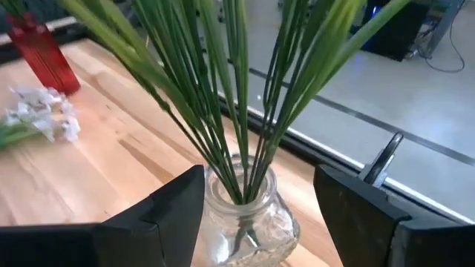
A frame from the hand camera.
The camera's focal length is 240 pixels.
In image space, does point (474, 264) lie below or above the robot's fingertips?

below

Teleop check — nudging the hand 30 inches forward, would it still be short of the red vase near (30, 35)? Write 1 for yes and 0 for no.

0

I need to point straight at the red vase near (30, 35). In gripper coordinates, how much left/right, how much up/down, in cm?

left by 33 centimeters / up by 7 centimeters

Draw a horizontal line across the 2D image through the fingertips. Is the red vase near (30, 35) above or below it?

above

